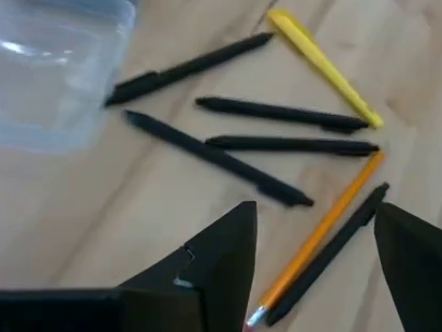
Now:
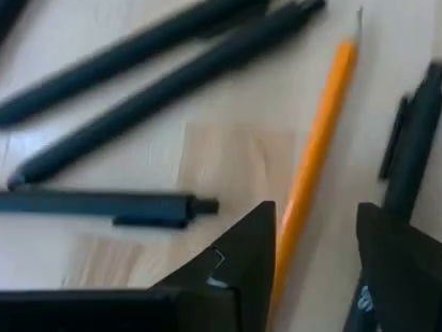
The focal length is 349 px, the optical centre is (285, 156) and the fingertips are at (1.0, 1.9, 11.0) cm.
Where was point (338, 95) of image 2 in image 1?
[365, 179]
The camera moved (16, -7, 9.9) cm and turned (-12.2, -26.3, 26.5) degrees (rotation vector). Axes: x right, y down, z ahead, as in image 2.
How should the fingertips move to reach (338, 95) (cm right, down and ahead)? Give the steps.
Same point in image 1: (365, 179)
Lens distortion: small
Without the rotation = (365, 179) rotated by (12.2, 26.3, -26.5) degrees = (551, 8)
Shift in x = 551 − 338 = 213 px
Pixels from centre = 551 − 285 = 266 px
Depth = (focal length × move right − pixels from centre × move ahead) ÷ shift = (349 × 16 − 266 × 9.9) ÷ 213 = (5584 − 2633.4) ÷ 213 = 2950.6 ÷ 213 = 13.9 cm
Right of the camera = (x − centre x) × depth ÷ focal length = (338 − 285) × 13.9 ÷ 349 = 2.1 cm
Down from the camera = (y − centre y) × depth ÷ focal length = (95 − 156) × 13.9 ÷ 349 = -2.4 cm
Offset = (right, down, depth) − fingertips = (2.1, -2.4, 13.9) − (1.0, 1.9, 11.0) = (1.1, -4.3, 2.9) cm
If I closed now, would that point be between the fingertips? no
